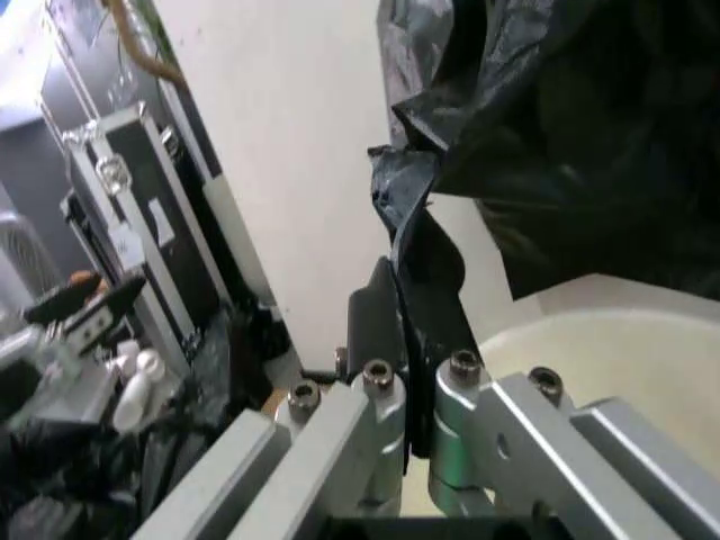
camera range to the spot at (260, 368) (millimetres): 1042
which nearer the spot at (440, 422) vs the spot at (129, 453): spot at (440, 422)
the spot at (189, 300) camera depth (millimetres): 1206
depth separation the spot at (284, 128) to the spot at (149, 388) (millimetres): 787
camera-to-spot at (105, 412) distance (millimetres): 1403
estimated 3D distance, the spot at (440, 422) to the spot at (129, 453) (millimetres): 1144
